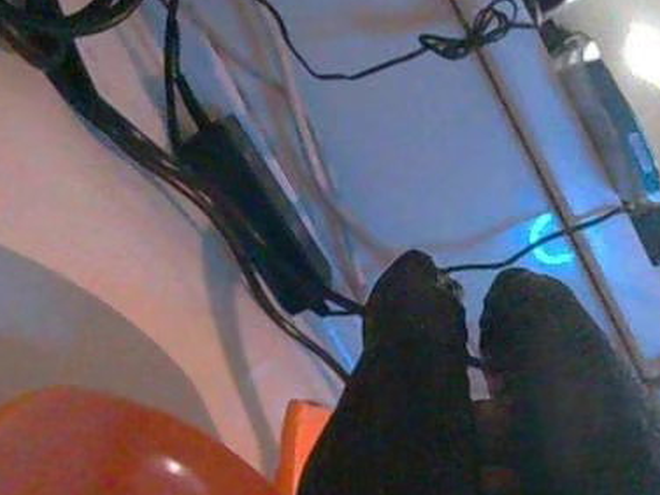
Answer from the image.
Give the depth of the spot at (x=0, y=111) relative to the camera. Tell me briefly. 25.8 cm or so.
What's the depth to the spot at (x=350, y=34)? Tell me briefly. Its depth is about 47.4 cm.
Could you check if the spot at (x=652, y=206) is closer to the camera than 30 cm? No.
